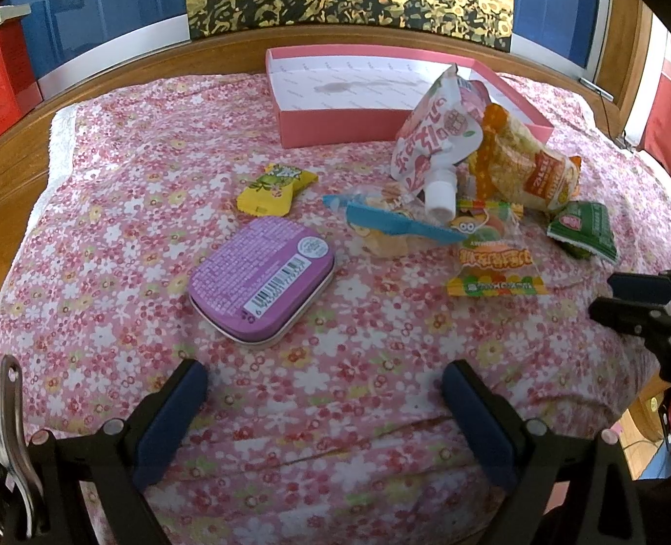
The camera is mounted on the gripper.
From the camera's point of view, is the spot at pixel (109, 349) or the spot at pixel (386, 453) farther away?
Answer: the spot at pixel (109, 349)
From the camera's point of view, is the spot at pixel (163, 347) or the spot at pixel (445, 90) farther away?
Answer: the spot at pixel (445, 90)
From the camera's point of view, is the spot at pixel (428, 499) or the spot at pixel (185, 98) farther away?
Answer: the spot at pixel (185, 98)
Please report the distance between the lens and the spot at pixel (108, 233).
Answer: 14.2 cm
